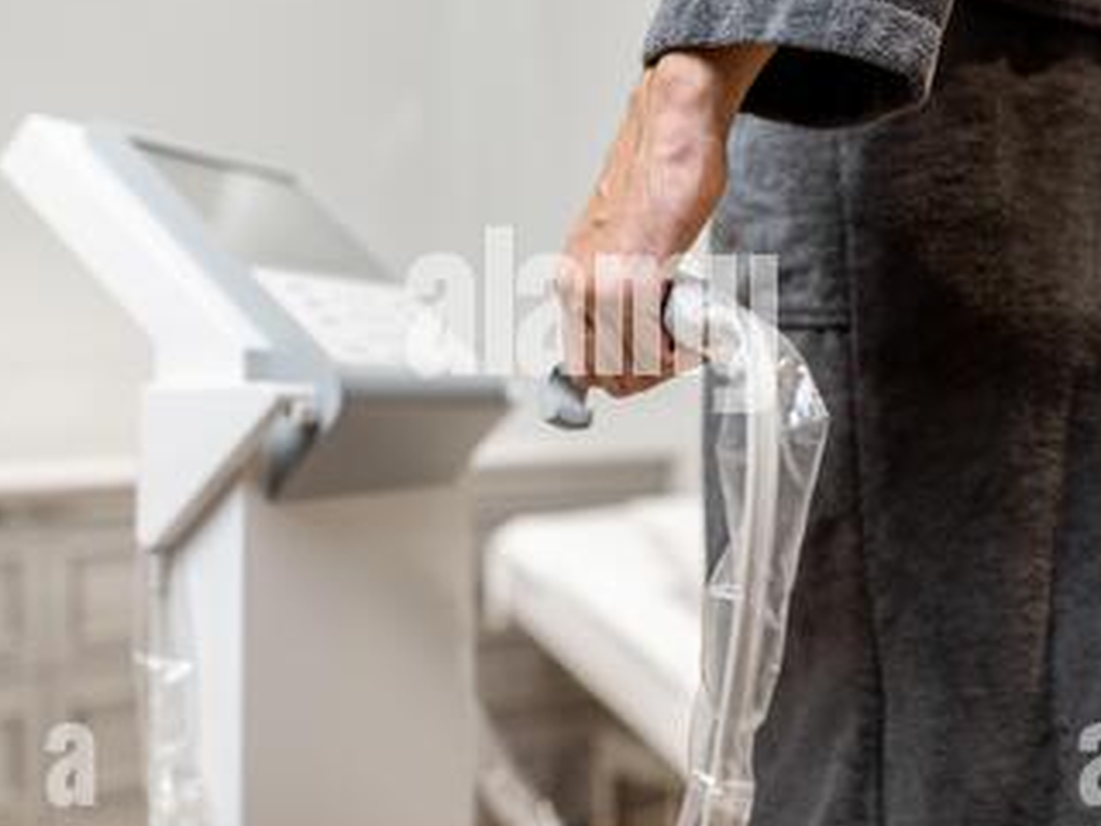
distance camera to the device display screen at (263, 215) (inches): 51.8
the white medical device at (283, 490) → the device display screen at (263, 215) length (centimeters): 25.5
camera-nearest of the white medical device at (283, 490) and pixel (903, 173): pixel (903, 173)
